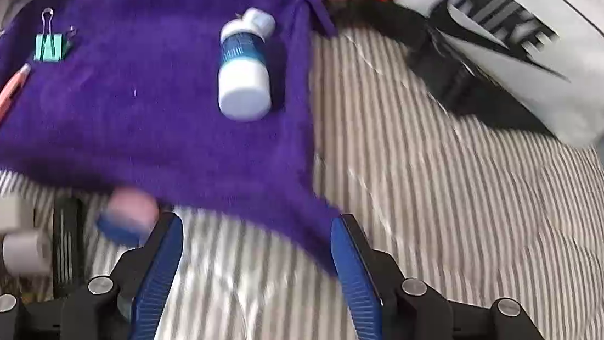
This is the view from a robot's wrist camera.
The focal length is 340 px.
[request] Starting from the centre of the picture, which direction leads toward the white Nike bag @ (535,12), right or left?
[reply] Right.
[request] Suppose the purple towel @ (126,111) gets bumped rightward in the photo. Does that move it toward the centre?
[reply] Yes.
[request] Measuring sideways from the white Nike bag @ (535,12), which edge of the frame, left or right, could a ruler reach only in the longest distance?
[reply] Left.
